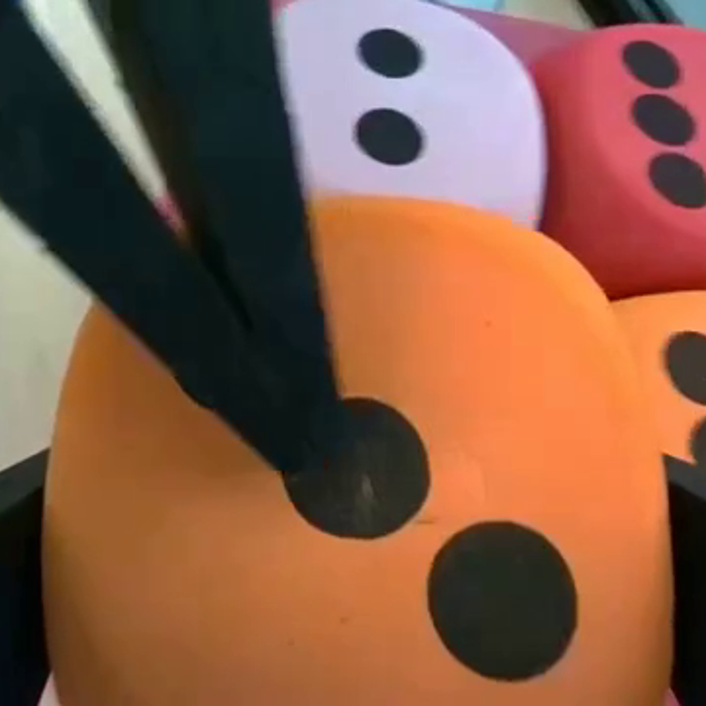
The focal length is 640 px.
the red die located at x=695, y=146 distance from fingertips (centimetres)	12.7
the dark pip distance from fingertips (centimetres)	3.4
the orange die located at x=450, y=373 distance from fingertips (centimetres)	3.6
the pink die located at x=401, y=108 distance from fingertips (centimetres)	8.4
